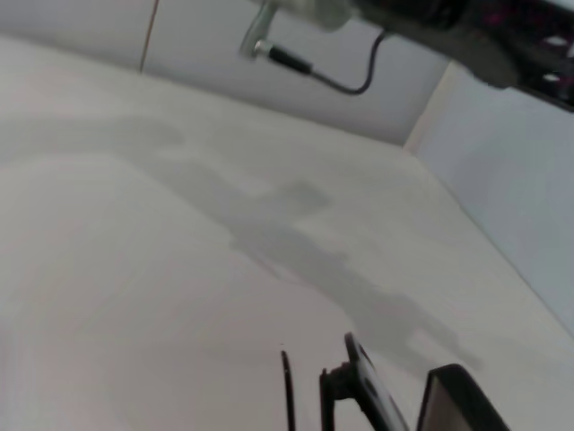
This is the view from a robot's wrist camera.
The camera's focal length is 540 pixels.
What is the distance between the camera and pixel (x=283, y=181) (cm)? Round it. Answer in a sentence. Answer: Pixel (x=283, y=181) is at a depth of 51 cm.
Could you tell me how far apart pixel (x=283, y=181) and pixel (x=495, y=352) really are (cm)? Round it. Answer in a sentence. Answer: The 3D distance between pixel (x=283, y=181) and pixel (x=495, y=352) comes to 23 cm.
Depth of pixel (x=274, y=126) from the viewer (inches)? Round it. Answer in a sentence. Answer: From the lens, pixel (x=274, y=126) is about 25 in away.
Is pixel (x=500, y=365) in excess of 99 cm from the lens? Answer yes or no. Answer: no
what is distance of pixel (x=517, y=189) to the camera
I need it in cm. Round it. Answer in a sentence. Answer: Pixel (x=517, y=189) sits 56 cm from the camera.
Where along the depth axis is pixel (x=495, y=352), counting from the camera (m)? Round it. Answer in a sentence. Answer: The distance from the camera to pixel (x=495, y=352) is 0.42 m.
